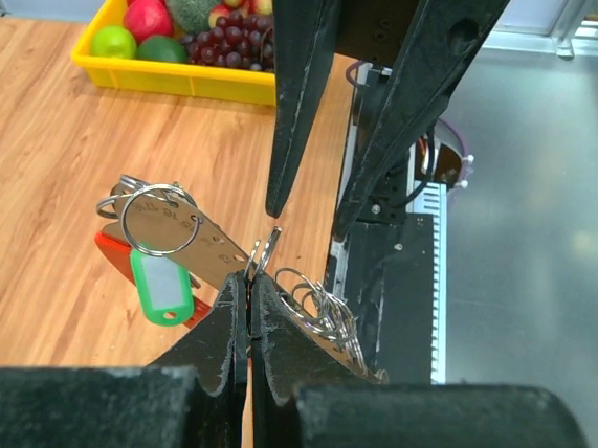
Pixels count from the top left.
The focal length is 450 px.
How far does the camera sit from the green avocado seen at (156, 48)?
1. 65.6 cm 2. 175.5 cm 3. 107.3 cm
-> 1. 65.6 cm
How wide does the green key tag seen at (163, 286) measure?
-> 1.8 cm
